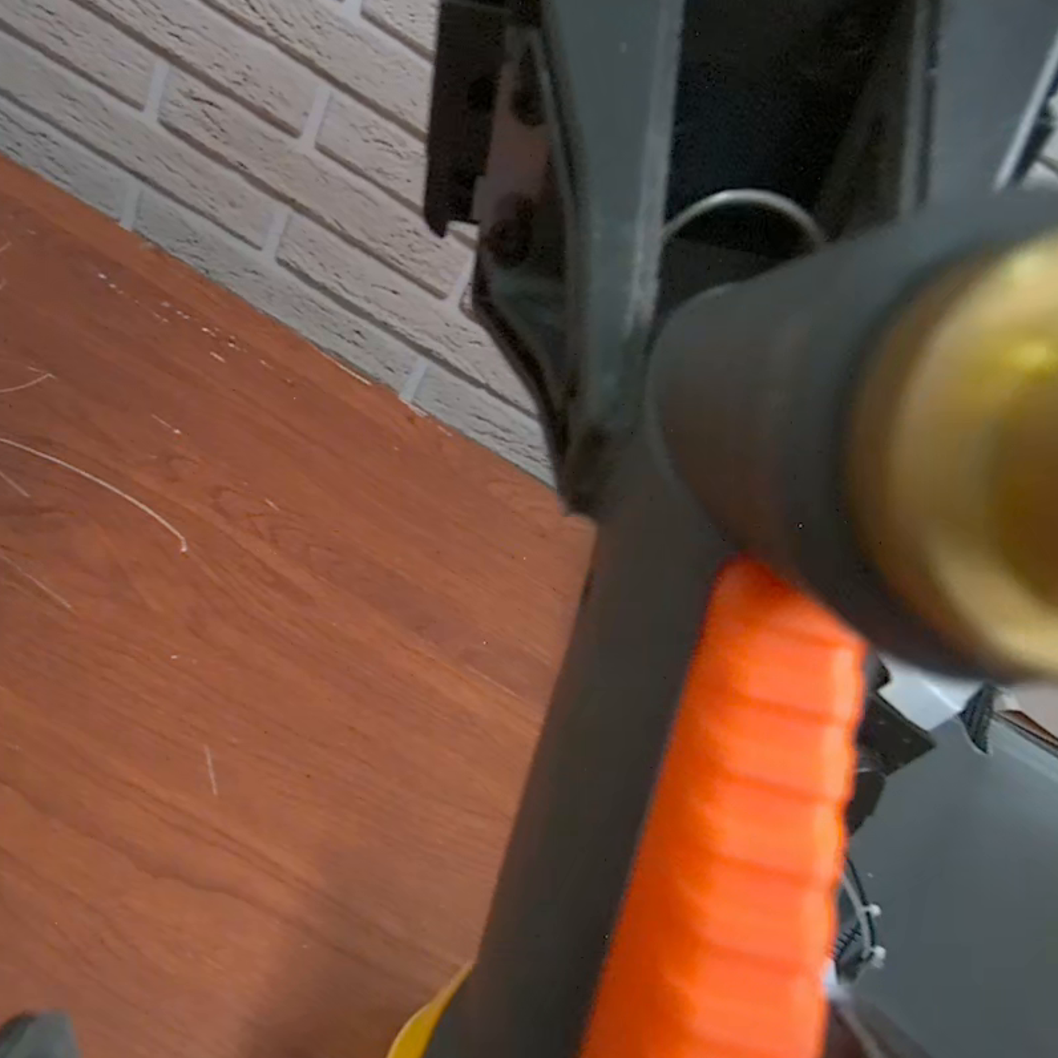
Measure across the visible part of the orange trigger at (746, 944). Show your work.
Physical size ≈ 1.8 cm
Endpoints: (615, 927), (831, 956)
Apparent size = sqrt((831 - 615)^2 + (956 - 927)^2) = 218 px
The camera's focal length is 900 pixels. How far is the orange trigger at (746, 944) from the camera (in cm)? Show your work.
Depth = focal length * physical size / apparent size = 900 * 1.8 / 218 = 7.4 cm
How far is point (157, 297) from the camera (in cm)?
62.3
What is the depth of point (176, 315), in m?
0.620
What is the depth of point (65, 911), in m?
0.326
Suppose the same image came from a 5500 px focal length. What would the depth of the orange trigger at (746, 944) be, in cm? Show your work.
Depth = focal length * physical size / apparent size = 5500 * 1.8 / 218 = 45.4 cm
